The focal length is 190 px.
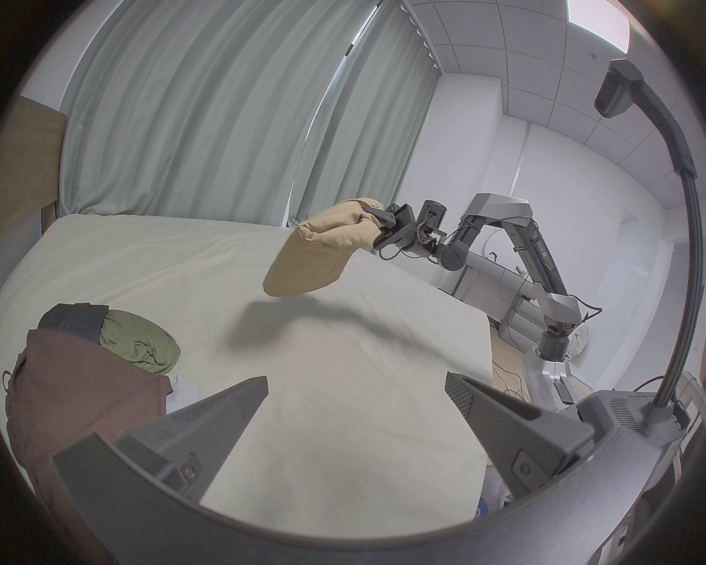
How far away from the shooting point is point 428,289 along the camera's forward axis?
1085 mm

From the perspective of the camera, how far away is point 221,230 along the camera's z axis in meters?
0.816

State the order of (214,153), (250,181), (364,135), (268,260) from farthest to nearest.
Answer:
(364,135), (250,181), (214,153), (268,260)

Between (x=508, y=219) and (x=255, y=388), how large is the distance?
48.7 cm

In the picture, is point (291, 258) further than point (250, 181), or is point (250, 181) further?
point (250, 181)

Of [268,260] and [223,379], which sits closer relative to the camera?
[223,379]

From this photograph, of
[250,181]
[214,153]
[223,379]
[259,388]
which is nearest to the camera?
[259,388]

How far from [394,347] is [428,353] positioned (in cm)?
11.0

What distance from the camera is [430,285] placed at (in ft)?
3.835

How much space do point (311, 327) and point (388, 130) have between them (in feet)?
6.593

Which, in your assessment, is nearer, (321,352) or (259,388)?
(259,388)

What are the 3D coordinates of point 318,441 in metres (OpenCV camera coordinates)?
(-0.044, 0.208, 0.203)

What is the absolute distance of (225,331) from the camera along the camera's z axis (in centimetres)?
30.9

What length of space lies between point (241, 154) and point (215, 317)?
3.462ft

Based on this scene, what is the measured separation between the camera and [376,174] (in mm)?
1808

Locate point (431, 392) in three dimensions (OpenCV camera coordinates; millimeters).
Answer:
(165, 230, 348)

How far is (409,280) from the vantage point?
3.637 ft

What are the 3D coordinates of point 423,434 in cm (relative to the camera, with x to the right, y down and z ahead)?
(11.6, 25.0, 25.1)

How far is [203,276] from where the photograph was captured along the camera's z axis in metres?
0.425

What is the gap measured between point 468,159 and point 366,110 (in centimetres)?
129.7

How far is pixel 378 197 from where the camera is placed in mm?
1970

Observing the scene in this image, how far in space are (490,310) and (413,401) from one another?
103.60 inches

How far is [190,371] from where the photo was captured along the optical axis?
211 mm
